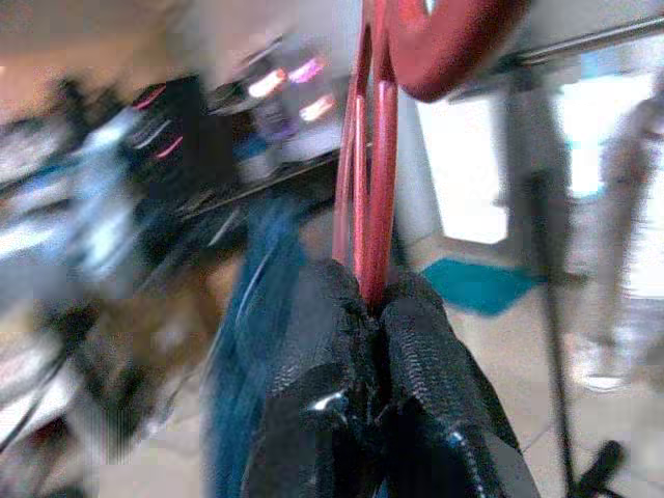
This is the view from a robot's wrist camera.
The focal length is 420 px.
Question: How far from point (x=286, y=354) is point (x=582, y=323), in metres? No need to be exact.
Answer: about 0.68 metres

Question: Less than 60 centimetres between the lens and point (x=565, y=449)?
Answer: no

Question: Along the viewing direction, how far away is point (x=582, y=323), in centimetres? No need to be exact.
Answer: about 62 centimetres

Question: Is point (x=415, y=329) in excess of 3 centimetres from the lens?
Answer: yes

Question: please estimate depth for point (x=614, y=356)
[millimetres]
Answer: about 540 millimetres

